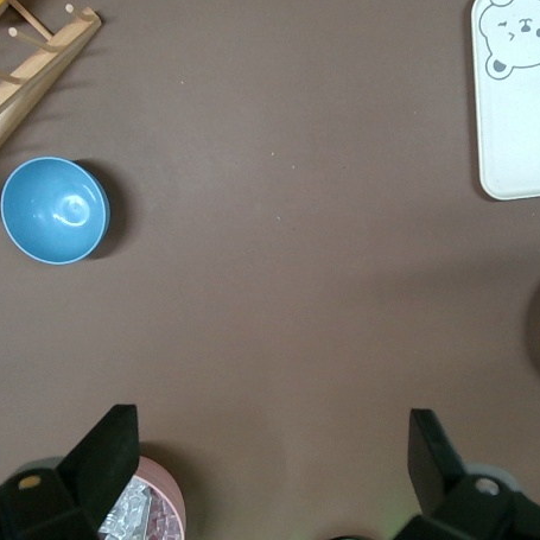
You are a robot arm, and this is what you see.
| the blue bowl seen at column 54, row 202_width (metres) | 0.13 |
